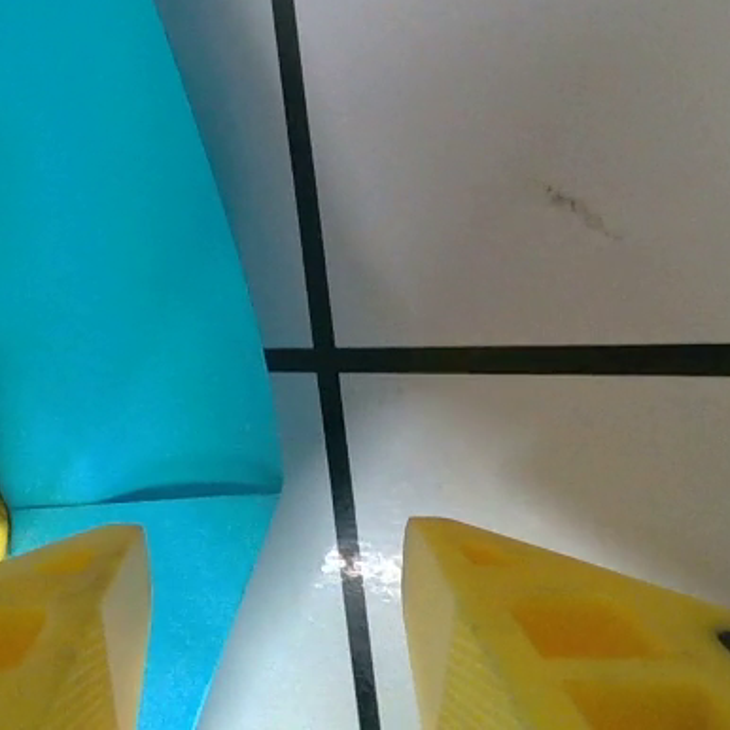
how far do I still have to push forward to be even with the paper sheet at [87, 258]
2.2in
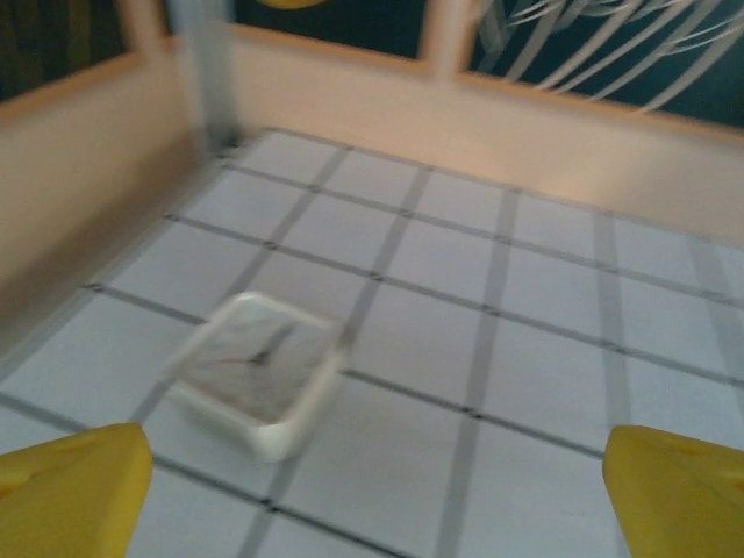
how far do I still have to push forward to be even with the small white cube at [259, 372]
6.0in
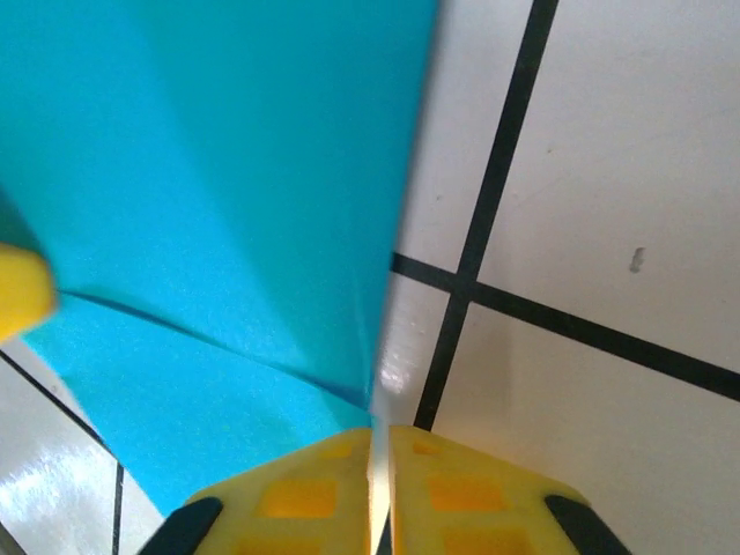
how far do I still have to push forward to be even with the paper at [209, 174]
1.6in
